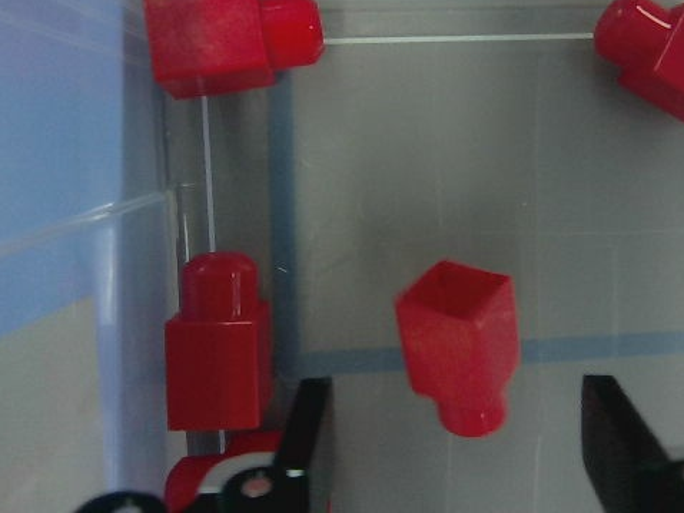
lateral move to align with the red block located at [457, 348]	right 0.4 cm
the red block located at [457, 348] ahead of fingertips along the gripper's axis	5.7 cm
